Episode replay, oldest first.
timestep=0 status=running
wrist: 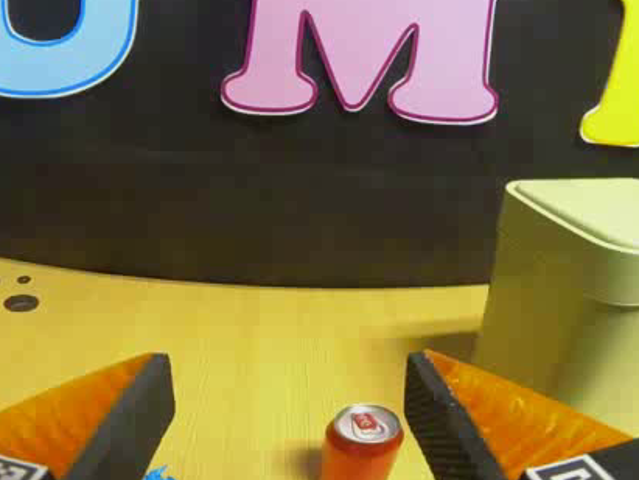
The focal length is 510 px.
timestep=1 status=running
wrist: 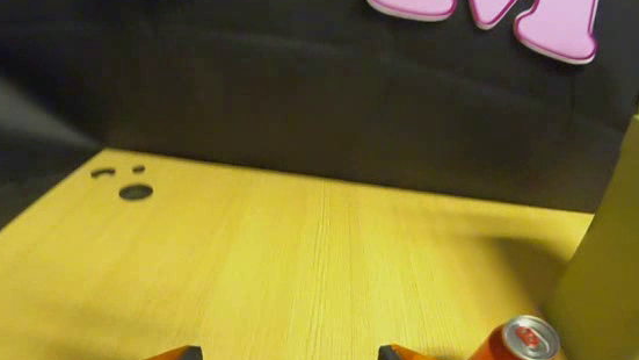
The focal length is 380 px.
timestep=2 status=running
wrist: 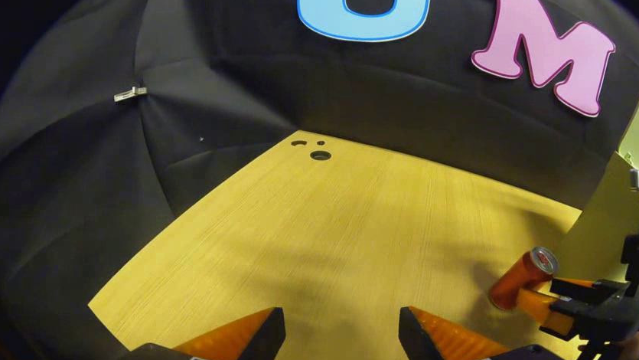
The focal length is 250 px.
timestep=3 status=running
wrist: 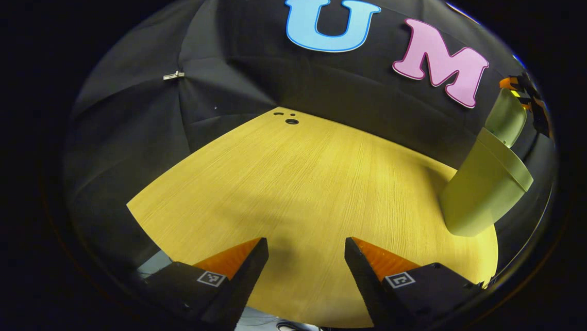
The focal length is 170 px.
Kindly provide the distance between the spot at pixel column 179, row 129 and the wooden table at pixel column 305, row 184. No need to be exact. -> 25 inches
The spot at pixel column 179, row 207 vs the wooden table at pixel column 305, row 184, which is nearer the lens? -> the spot at pixel column 179, row 207
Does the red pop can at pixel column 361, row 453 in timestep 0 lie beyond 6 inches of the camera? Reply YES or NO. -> YES
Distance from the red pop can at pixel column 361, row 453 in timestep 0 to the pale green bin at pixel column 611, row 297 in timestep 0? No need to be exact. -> 9 inches
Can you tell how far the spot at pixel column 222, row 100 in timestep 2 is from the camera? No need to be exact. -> 25 inches
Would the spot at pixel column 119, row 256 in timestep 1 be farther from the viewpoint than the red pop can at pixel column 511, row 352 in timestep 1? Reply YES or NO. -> YES
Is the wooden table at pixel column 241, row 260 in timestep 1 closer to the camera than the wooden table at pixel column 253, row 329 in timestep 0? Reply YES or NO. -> YES
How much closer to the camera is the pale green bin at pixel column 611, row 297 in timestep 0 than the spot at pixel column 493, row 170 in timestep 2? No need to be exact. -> 9 inches
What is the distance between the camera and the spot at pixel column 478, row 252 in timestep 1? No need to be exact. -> 20 inches
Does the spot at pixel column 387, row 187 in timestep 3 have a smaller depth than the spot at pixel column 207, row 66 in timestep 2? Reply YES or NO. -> YES
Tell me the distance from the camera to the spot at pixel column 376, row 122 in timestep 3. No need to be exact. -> 23 inches
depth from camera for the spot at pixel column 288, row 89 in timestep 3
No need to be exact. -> 24 inches
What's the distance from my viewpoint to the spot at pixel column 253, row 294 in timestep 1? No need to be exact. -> 14 inches
